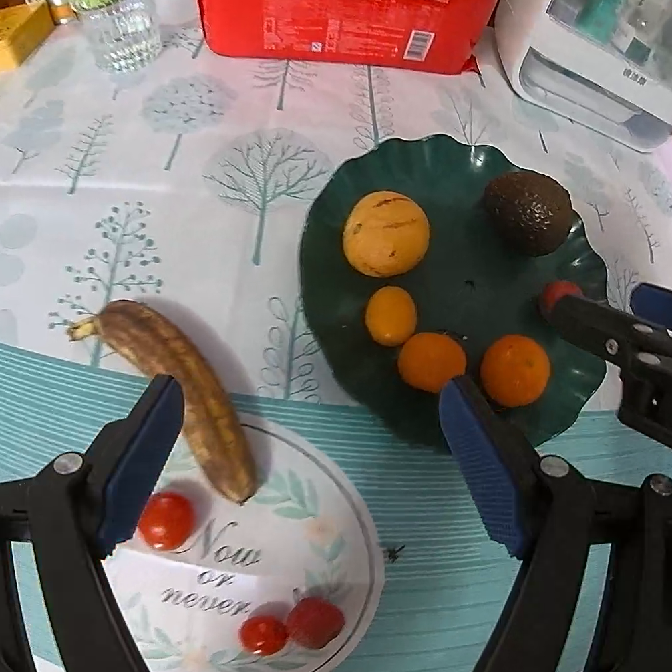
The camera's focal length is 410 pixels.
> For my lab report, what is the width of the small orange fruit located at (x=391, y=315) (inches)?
1.3 inches
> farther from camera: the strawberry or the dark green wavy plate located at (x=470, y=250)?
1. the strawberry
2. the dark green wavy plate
2
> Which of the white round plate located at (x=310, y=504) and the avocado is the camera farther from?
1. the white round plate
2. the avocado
2
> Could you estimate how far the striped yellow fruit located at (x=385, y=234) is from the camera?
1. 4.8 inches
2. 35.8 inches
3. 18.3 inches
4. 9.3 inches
4
